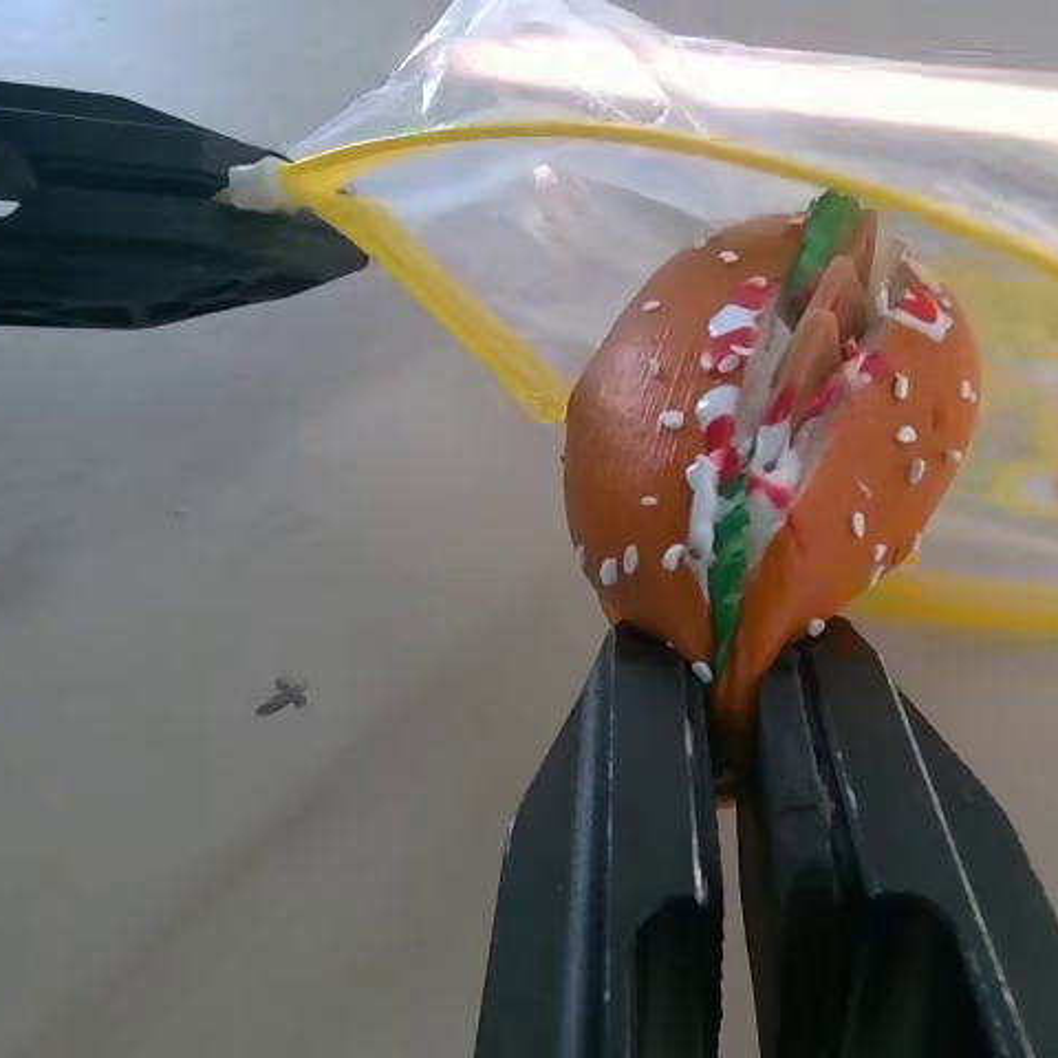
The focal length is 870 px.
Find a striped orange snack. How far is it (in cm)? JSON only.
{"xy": [774, 408], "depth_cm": 8.1}
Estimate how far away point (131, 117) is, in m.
0.126
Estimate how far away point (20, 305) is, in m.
0.123
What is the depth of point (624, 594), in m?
0.079
